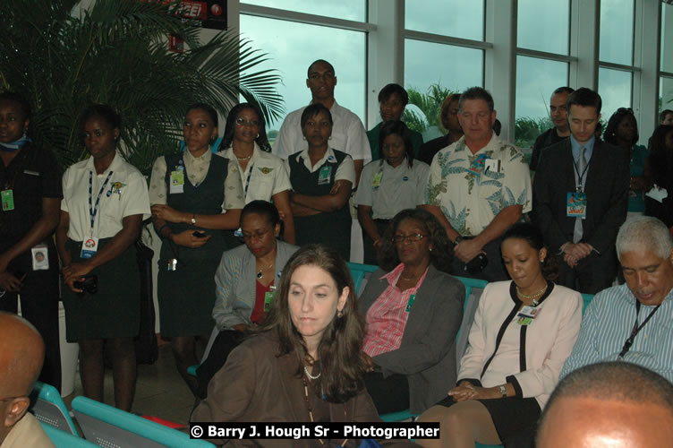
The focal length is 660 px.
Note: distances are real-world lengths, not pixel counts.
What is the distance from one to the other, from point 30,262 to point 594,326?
3.03 meters

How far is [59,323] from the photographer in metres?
4.52

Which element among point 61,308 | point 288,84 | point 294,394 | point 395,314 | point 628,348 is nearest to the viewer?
point 294,394

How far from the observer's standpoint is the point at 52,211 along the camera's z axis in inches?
148

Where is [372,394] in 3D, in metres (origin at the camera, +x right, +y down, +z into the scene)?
(0.16, 0.76, 2.95)

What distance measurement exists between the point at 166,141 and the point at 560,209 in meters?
2.77

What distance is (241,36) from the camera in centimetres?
673

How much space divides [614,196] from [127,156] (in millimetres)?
3660

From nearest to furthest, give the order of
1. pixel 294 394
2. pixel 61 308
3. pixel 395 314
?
pixel 294 394, pixel 395 314, pixel 61 308

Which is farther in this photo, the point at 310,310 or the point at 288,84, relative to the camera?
the point at 288,84

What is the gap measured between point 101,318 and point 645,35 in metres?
11.5

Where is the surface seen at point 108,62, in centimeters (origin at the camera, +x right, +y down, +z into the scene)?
(-159, -112, 460)

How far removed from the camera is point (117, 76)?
15.2ft

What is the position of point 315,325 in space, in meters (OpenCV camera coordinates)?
(-0.07, 0.33, 2.16)

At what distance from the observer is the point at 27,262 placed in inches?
150

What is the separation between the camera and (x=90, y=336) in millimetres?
3732

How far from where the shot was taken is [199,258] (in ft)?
12.8

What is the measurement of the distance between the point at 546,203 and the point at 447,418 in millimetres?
1866

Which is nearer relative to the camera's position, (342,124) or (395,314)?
(395,314)

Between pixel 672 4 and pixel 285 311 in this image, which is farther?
pixel 672 4

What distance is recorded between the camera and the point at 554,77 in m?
10.6

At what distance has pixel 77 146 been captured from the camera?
4.57 metres

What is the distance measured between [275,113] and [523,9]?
19.6ft
